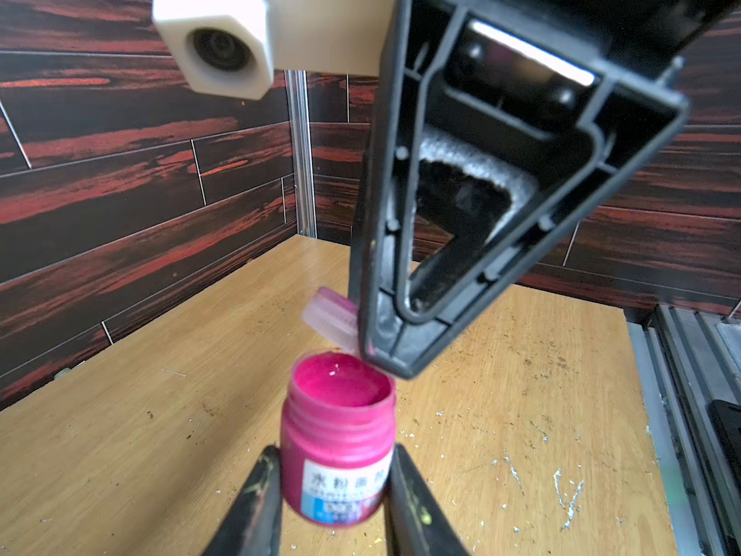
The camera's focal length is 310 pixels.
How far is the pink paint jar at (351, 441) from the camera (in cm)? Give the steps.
Physical size ≈ 2.8 cm
Edges: (280, 433), (393, 446)
Apparent size = √((393 − 280)² + (446 − 433)²) = 114 px
Distance = focal length × physical size / apparent size = 310 × 2.8 / 114 = 7.6 cm
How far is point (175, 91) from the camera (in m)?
0.492
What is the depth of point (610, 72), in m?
0.062
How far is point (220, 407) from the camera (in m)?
0.391
